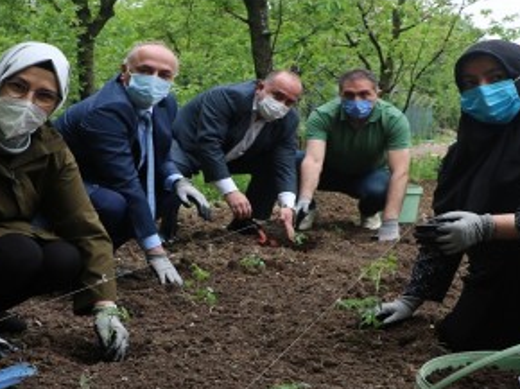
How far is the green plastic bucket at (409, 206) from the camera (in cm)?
614.1
